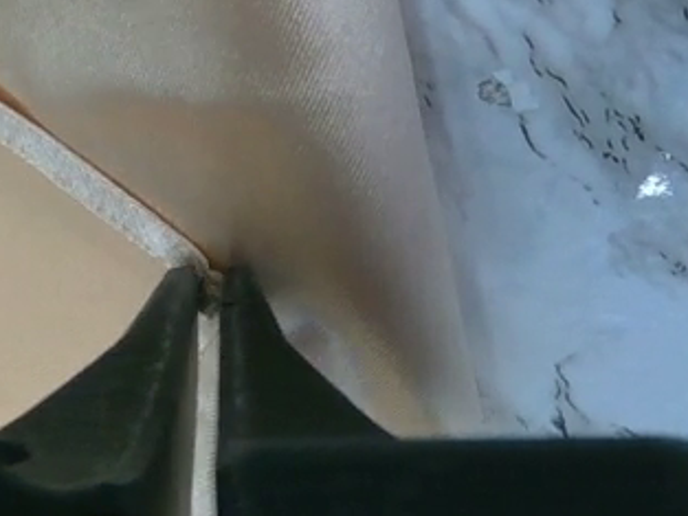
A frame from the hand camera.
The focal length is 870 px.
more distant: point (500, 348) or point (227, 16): point (500, 348)
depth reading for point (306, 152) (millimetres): 122
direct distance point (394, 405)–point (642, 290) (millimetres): 46
